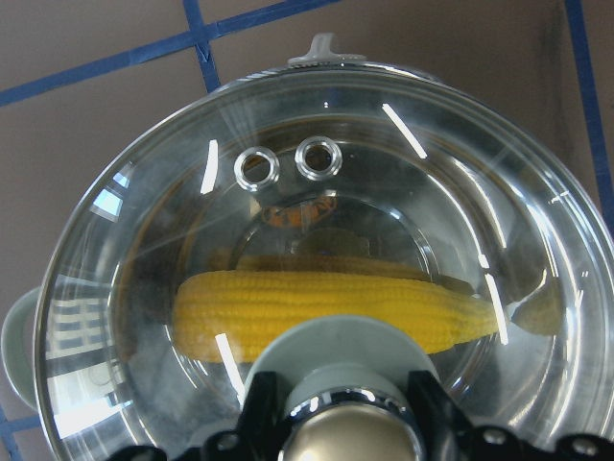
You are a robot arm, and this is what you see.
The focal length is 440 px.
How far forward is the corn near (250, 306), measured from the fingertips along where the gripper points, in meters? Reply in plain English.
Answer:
Along the tool axis, the corn near (250, 306) sits beyond the tool tip by 0.070 meters.
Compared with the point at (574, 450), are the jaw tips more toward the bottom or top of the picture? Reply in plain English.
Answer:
The jaw tips are nearer the top of the picture than the point at (574, 450).
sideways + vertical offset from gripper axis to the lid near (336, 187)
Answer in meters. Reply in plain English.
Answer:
To line the gripper up with the lid near (336, 187) in its own frame, it should move 0.002 meters to the right and 0.074 meters up.
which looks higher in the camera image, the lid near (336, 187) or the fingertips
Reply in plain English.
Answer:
The lid near (336, 187) is higher in the camera image.
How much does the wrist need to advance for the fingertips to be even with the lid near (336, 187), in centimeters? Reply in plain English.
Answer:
Projected onto the approach axis, the distance from the fingertips to the lid near (336, 187) comes to 8.3 centimeters.
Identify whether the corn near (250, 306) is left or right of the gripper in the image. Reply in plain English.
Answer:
Relative to the gripper, the corn near (250, 306) is on the left.
